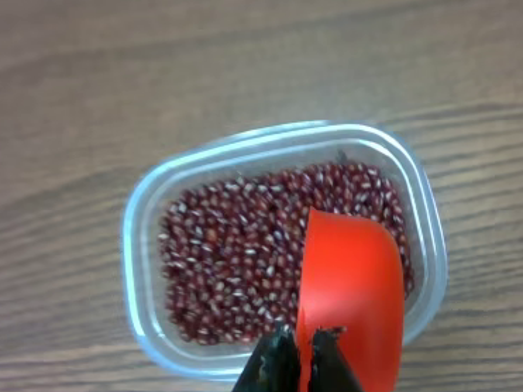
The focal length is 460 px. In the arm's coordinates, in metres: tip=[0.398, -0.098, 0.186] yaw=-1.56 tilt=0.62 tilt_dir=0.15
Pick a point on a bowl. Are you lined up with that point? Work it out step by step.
Bowl: pixel (296, 144)
Where the gripper would land if it went straight down: (342, 305)
Offset right in the image: about -0.021 m
Offset up in the image: about 0.085 m
Image right, in the arm's axes = (cos(yaw), sin(yaw)) = (cos(-1.56), sin(-1.56)) = (0.011, -1.000)
Image up, in the arm's axes = (-sin(yaw), cos(yaw)) = (1.000, 0.011)
Move = offset right * image right + offset up * image up = -0.021 * (0.011, -1.000) + 0.085 * (1.000, 0.011) = (0.085, 0.022) m
Goal = tip + move = (0.398, -0.098) + (0.085, 0.022) = (0.483, -0.076) m
Length of the move = sqrt(0.085^2 + 0.022^2) = 0.088 m
Lined up (within 0.02 m)? 0.088 >= 0.02, so no
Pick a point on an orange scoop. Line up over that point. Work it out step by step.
Orange scoop: pixel (350, 296)
Where the gripper would land if it went straight down: (342, 305)
Offset right in the image: about 0.008 m
Offset up in the image: about 0.012 m
Image right, in the arm's axes = (cos(yaw), sin(yaw)) = (cos(-1.56), sin(-1.56)) = (0.011, -1.000)
Image up, in the arm's axes = (-sin(yaw), cos(yaw)) = (1.000, 0.011)
Move = offset right * image right + offset up * image up = 0.008 * (0.011, -1.000) + 0.012 * (1.000, 0.011) = (0.012, -0.008) m
Goal = tip + move = (0.398, -0.098) + (0.012, -0.008) = (0.410, -0.106) m
Length of the move = sqrt(0.012^2 + (-0.008)^2) = 0.014 m
Lined up already (within 0.02 m)? 0.014 < 0.02, so yes
